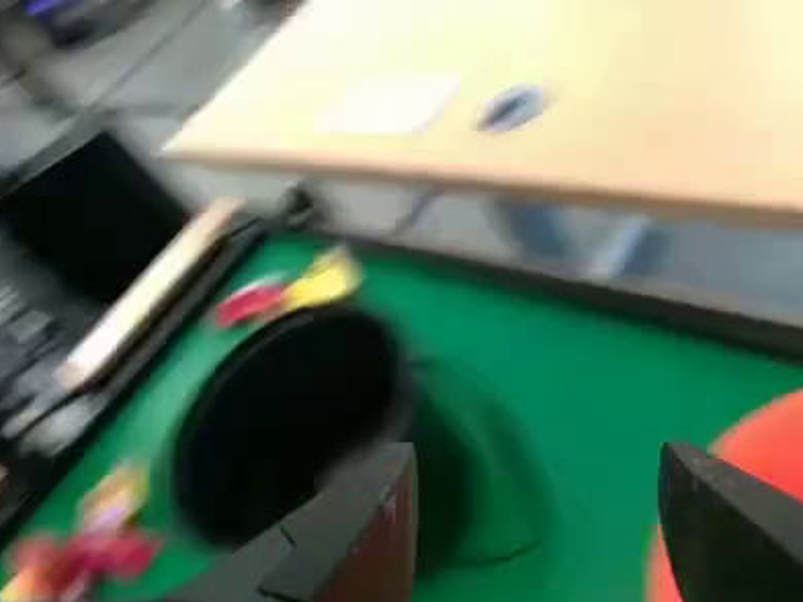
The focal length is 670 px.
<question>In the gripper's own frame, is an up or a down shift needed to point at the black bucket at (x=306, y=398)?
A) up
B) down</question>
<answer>B</answer>
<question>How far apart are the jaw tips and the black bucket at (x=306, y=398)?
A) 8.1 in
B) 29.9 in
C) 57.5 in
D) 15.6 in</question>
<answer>D</answer>
